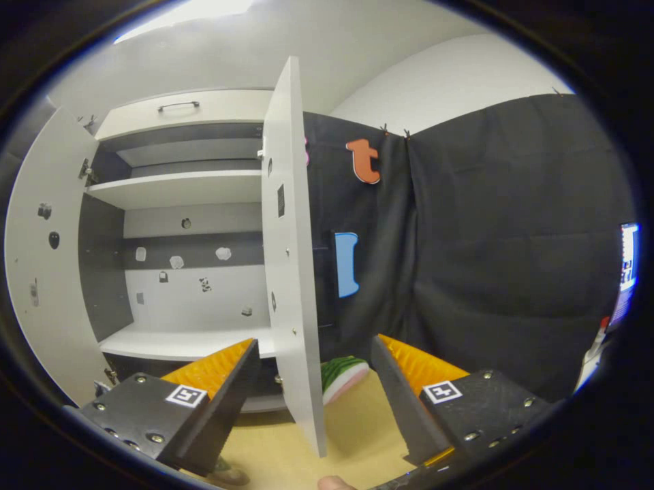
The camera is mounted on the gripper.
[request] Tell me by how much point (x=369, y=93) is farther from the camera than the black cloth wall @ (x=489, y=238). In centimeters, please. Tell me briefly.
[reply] The gap is 74.7 centimeters.
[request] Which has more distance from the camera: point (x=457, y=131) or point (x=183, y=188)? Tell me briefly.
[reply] Looks like point (x=457, y=131).
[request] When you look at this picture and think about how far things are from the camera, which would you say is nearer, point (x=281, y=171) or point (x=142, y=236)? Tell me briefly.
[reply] Should be point (x=281, y=171).
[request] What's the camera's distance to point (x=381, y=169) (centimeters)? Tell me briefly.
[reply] Looks like 99.9 centimeters.
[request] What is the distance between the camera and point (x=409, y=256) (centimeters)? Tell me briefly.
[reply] 97.9 centimeters.
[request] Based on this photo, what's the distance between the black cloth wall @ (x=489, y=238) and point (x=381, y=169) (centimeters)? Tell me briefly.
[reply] About 62.0 centimeters.
